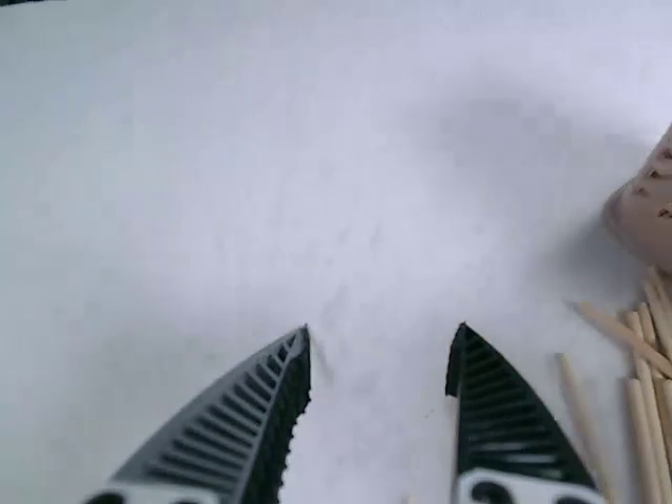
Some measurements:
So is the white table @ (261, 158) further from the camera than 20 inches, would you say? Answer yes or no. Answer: no
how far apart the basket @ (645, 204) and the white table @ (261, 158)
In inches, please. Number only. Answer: 8.6
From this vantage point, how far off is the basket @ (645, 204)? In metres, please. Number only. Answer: 0.232
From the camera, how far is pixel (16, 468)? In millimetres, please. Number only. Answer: 251
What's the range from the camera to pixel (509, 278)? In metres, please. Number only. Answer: 0.254
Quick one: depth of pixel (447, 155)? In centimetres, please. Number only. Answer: 29.2
